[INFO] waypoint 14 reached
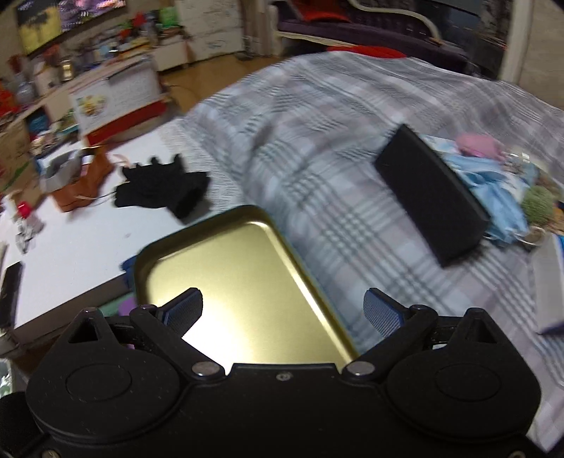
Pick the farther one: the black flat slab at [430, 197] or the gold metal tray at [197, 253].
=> the gold metal tray
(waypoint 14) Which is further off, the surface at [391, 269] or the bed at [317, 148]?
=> the bed at [317, 148]
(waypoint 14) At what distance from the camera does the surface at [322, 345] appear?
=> 10.2 inches
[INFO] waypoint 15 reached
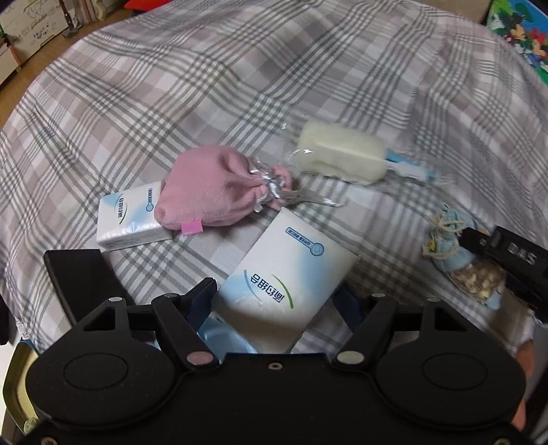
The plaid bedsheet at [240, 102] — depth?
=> 10.6 inches
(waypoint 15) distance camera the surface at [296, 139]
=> 10.0 inches
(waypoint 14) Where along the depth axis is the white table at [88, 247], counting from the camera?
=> 14.9 inches
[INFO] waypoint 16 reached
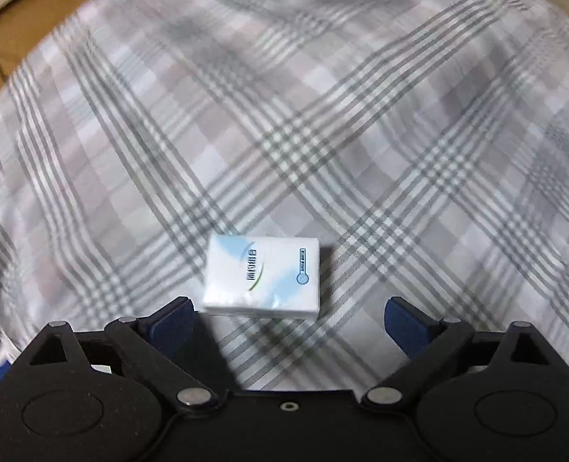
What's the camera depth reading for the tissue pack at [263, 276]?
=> 7.6 inches
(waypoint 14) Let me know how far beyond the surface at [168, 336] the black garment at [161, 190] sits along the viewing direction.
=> 13.2 inches
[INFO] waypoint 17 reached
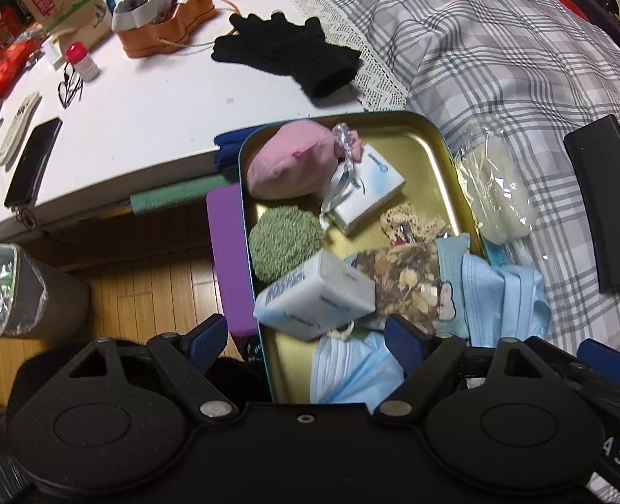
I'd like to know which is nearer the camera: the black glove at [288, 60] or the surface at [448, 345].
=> the surface at [448, 345]
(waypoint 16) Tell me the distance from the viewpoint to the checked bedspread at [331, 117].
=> 9.5 inches
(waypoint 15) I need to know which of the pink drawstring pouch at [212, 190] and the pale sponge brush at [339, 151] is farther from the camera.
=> the pale sponge brush
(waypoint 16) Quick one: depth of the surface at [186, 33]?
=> 10.7 inches
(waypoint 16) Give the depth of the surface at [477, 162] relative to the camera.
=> 9.8 inches
